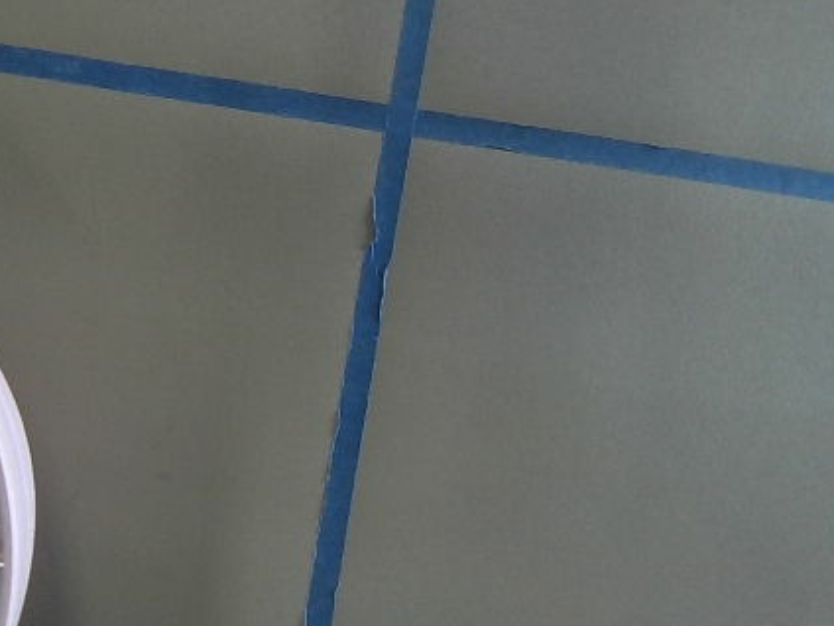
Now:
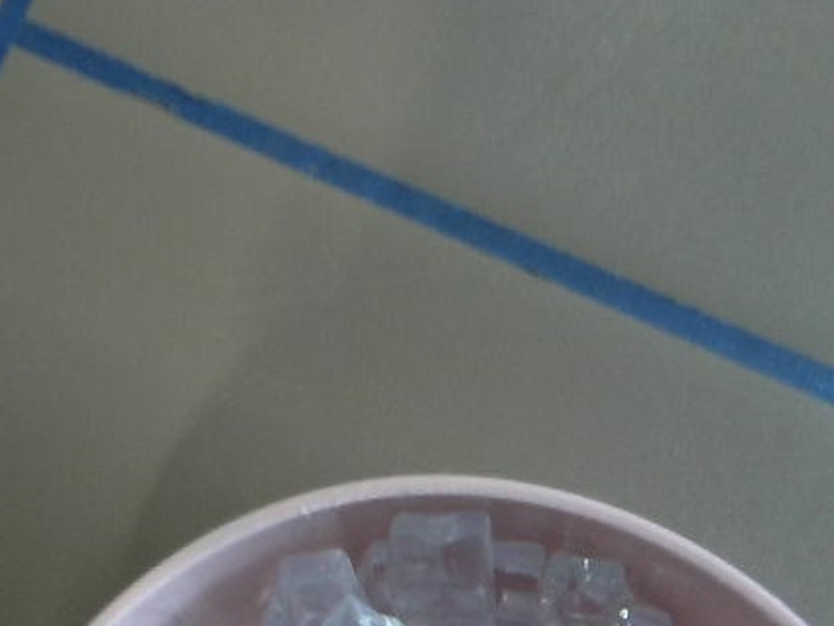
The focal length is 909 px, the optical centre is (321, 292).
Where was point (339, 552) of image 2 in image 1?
out of view
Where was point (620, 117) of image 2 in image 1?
out of view
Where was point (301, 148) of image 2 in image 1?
out of view
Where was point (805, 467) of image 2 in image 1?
[54, 138]
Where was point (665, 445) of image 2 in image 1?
out of view
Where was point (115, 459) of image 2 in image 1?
out of view
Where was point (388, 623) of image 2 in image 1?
out of view
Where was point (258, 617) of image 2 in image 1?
out of view
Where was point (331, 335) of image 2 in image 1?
out of view
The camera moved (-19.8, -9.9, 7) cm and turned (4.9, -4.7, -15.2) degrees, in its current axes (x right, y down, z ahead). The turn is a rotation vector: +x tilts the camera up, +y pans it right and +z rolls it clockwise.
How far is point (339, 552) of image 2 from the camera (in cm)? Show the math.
Match in image 1: out of view, so can't triangulate
Depth by eye ≈ 23.1 cm
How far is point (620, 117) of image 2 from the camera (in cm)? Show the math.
Match in image 1: out of view, so can't triangulate
Depth by eye ≈ 28.4 cm
